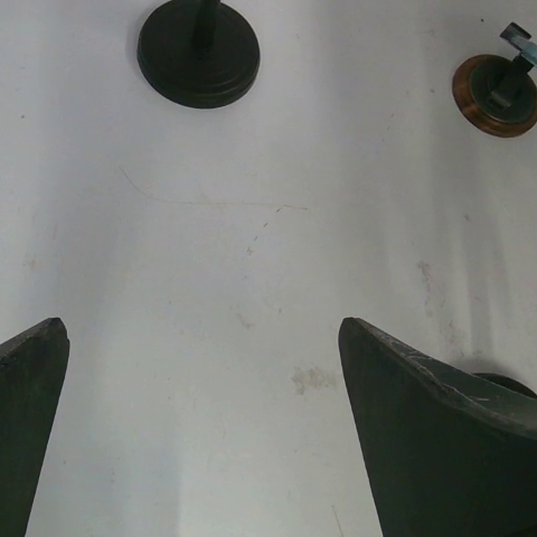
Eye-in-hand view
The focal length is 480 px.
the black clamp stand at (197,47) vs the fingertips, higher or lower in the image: higher
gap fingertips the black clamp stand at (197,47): 35.6 centimetres
